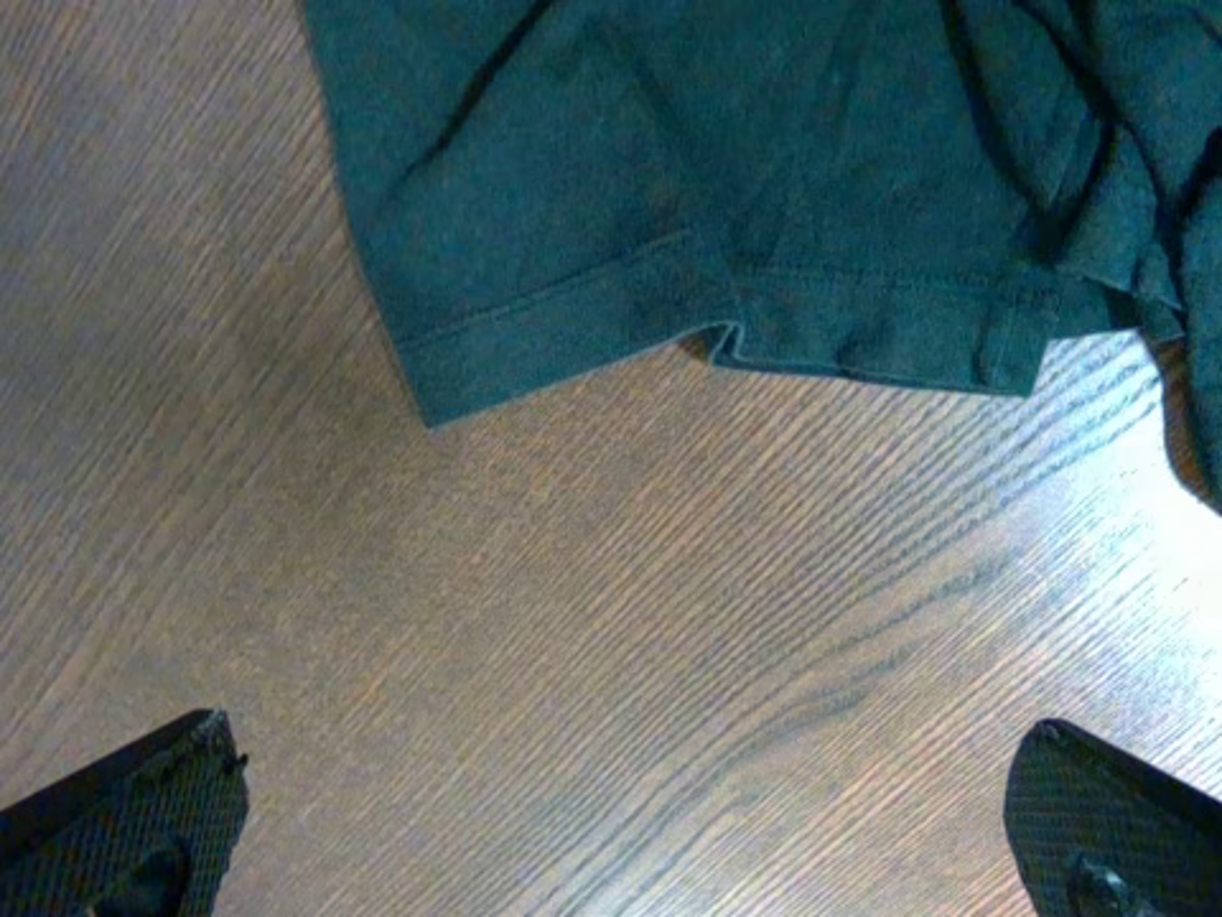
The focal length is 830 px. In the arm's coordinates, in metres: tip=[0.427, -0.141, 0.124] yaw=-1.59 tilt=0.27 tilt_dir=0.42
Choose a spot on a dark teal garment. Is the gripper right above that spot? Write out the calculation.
Dark teal garment: pixel (877, 189)
Spot straight below the gripper: (682, 495)
Gap right in the image ≈ 0.044 m
Gap up in the image ≈ 0.079 m
Image right, in the arm's axes = (cos(yaw), sin(yaw)) = (cos(-1.59), sin(-1.59)) = (-0.019, -1.000)
Image up, in the arm's axes = (-sin(yaw), cos(yaw)) = (1.000, -0.019)
Move = gap right × image right + gap up × image up = 0.044 × (-0.019, -1.000) + 0.079 × (1.000, -0.019) = (0.078, -0.046) m
Target = tip + move = (0.427, -0.141) + (0.078, -0.046) = (0.505, -0.187) m
Distance to move = √(0.078² + (-0.046)²) = 0.091 m
Lined up (within 0.02 m)? 0.091 ≥ 0.02, so no
